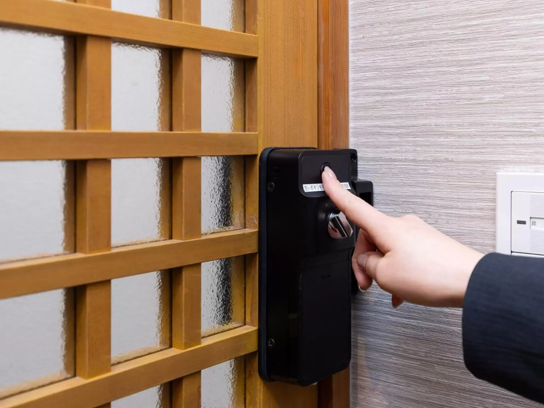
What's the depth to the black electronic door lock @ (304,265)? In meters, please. Somewhere near 0.629 m.
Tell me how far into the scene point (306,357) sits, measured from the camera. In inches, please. About 25.0 in from the camera.
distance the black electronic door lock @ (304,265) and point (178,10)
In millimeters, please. Around 209 mm.
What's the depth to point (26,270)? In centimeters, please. 49.7 cm or so.
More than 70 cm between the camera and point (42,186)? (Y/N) N
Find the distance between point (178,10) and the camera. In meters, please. 0.584 m or so.
